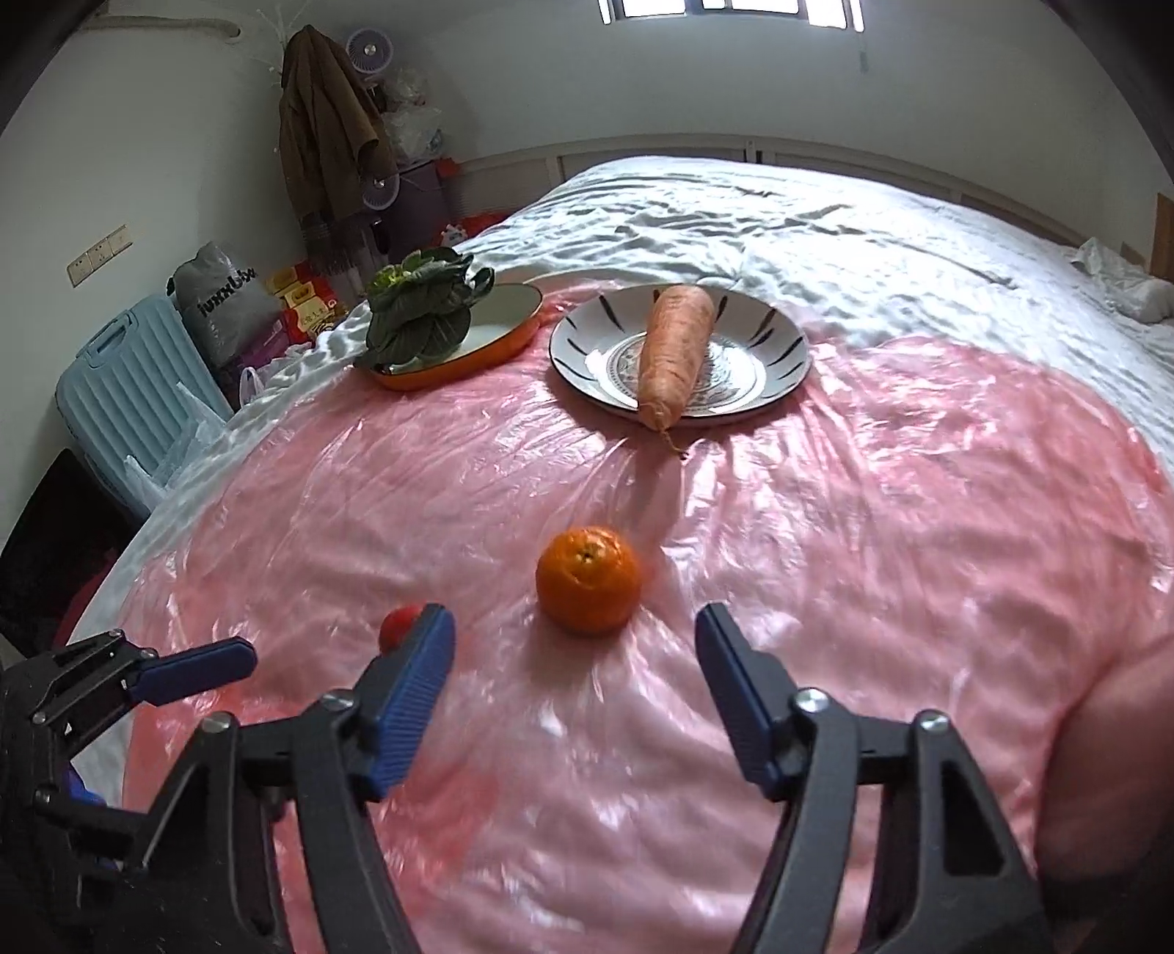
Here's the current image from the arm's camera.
Toward the orange located at (x=588, y=581), the plate located at (x=503, y=312) must move in the image in this vertical direction: down.
Distance to the camera of the plate located at (x=503, y=312), compared with the orange located at (x=588, y=581): farther.
